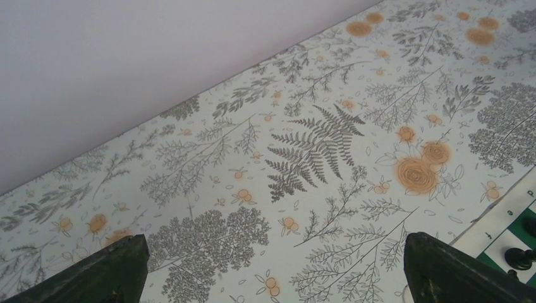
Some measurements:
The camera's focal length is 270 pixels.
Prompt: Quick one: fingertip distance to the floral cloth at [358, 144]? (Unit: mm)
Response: approximately 261 mm

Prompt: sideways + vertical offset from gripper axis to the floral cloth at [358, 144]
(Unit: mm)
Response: 102 mm right, 62 mm down

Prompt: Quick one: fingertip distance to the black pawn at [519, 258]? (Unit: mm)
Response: approximately 277 mm

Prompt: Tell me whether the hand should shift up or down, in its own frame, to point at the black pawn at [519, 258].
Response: down

